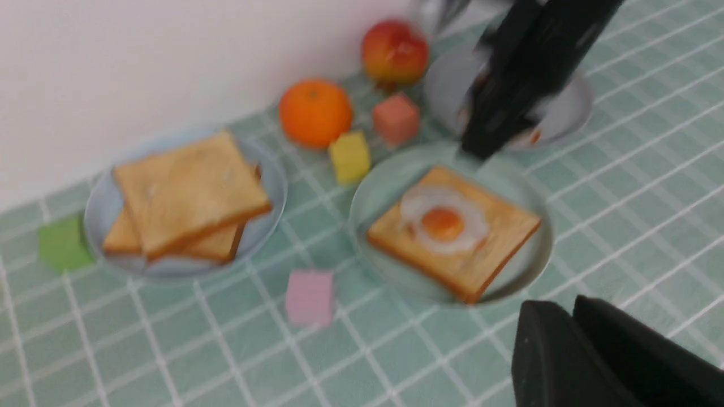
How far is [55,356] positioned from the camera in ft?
1.343

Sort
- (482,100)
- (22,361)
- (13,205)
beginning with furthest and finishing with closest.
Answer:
1. (13,205)
2. (22,361)
3. (482,100)

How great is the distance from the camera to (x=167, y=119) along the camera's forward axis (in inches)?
20.77

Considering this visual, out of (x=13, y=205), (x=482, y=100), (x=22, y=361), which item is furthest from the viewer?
(x=13, y=205)

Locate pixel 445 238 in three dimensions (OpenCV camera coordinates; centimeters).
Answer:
(6.8, 2.5, 43.0)

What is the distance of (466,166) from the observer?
0.526 m

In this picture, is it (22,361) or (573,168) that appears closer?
(22,361)

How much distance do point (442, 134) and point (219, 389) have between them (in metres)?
0.337

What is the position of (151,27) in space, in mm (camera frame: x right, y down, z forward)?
(-188, -160, 452)

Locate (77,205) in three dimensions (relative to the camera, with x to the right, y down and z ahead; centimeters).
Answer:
(-28.5, -0.4, 50.9)

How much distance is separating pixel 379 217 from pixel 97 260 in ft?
0.851

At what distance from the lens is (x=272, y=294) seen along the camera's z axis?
440 millimetres

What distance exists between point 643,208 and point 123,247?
482 mm

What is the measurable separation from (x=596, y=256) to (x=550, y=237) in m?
0.045

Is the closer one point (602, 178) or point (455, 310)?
point (455, 310)

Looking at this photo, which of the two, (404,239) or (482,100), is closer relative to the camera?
(482,100)

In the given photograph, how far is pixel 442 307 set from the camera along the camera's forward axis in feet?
1.403

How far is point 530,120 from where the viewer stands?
341mm

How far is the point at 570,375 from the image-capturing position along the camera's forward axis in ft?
0.289

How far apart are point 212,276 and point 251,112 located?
218mm

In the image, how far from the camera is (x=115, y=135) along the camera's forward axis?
20.06 inches

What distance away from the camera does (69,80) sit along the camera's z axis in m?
0.445

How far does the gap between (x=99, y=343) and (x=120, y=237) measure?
92 mm
